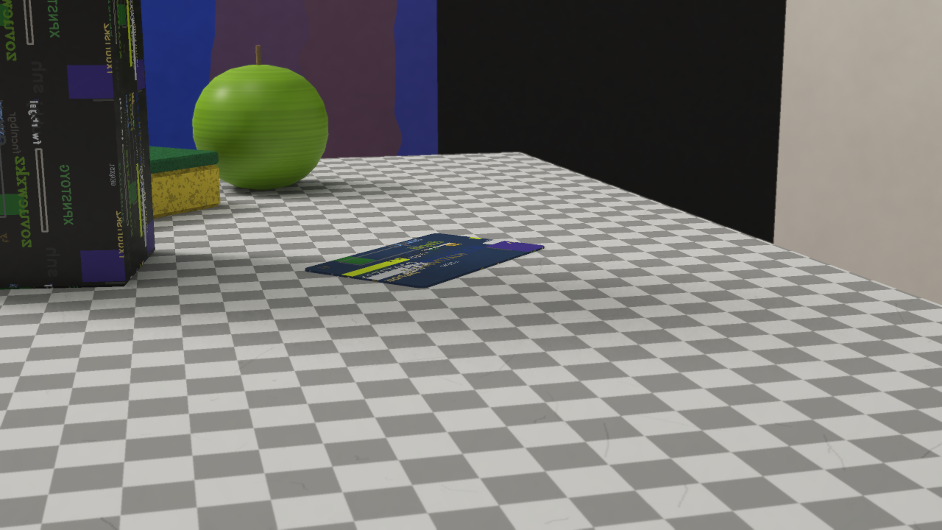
A string stretched from point (499,72) to point (421,375) would measure 3.866m.
Between point (78,360) and the card seen at (425,260), the lens is nearest to point (78,360).
The direct distance between the card seen at (425,260) and point (299,177) works out to 0.198m.
The segment joining point (58,82) and point (78,360) has a length of 0.114m.
Between point (320,110) and point (58,82), the one closer to the camera is point (58,82).
Point (421,375) sits 0.297m from the camera.
Comparing point (299,177) and point (499,72), the more distant object is point (499,72).
A straight line from point (320,110) to point (319,171) would be 0.093m long.
